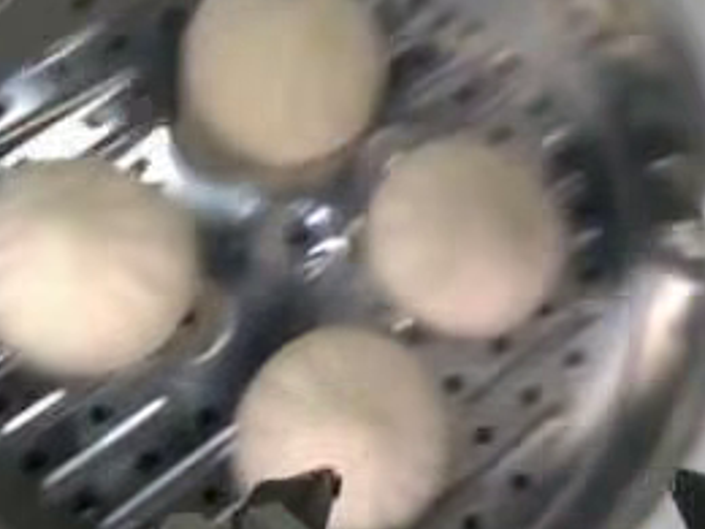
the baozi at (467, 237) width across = 7.7 cm
